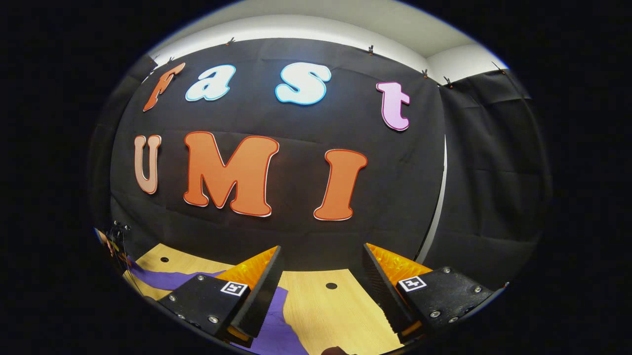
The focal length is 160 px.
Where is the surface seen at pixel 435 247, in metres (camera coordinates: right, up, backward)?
(0.667, -0.420, -0.628)

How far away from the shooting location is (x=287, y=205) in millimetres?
538

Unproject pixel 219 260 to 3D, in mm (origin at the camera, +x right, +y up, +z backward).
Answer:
(-476, -440, -579)

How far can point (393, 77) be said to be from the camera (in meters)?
0.535

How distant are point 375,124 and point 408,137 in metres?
0.189

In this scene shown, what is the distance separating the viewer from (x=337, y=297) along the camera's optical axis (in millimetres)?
510

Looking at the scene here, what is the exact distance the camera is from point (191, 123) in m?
0.399

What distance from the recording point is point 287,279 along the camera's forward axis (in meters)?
0.608

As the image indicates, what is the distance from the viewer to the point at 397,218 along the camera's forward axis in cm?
65.9

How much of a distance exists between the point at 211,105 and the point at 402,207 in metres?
0.924

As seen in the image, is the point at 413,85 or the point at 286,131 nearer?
the point at 286,131

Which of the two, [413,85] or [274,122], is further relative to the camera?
[413,85]

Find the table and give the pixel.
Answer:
(335,311)

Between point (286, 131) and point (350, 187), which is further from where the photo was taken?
point (350, 187)

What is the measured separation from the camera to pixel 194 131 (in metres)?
0.406

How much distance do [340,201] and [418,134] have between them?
518 millimetres

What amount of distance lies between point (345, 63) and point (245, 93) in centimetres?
43.5

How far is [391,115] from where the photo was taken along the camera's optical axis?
21.84 inches
